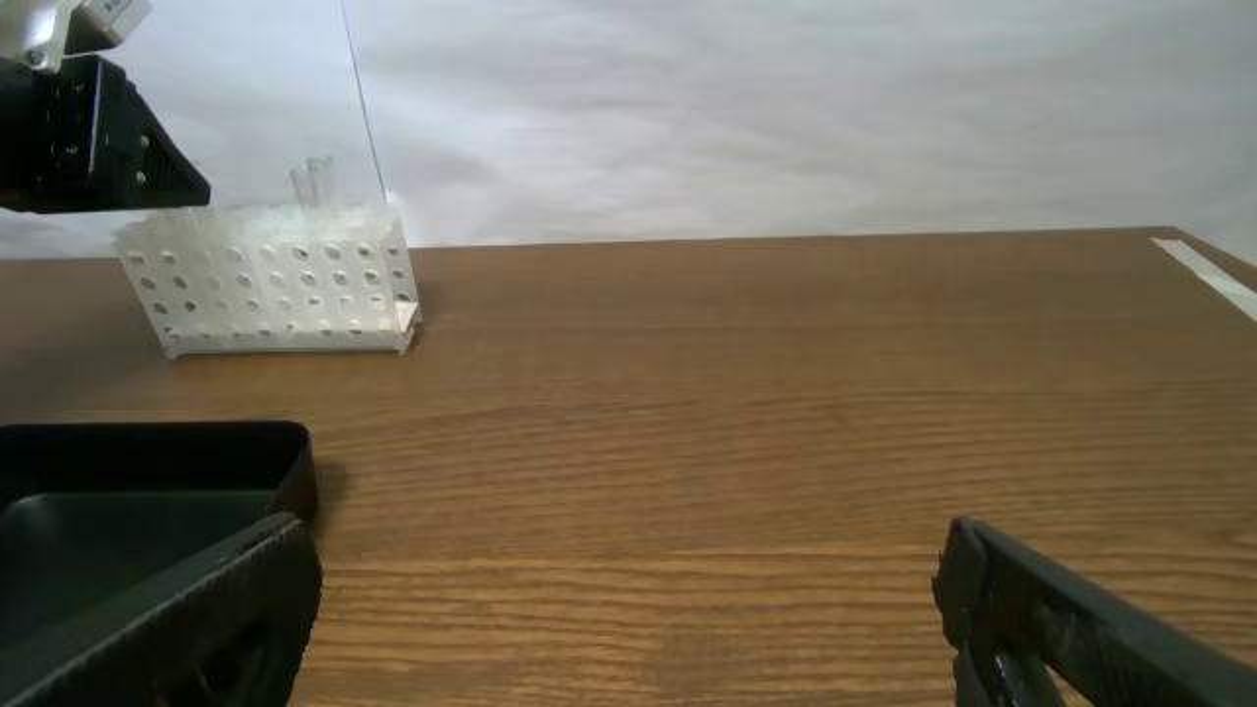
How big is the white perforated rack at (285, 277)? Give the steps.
Real size ≈ 18.6 cm
Edges: (135, 284), (414, 276)
Apparent size = sqrt((414 - 135)^2 + (284 - 276)^2) = 279 px
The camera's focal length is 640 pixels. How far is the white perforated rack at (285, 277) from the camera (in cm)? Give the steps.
Distance from the camera = focal length * real size / apparent size = 640 * 18.6 / 279 = 42.7 cm
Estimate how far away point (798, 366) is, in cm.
43.8
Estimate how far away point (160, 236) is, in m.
0.421
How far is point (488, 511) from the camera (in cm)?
33.1
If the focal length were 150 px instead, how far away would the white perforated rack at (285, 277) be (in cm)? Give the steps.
Distance from the camera = focal length * real size / apparent size = 150 * 18.6 / 279 = 10.0 cm
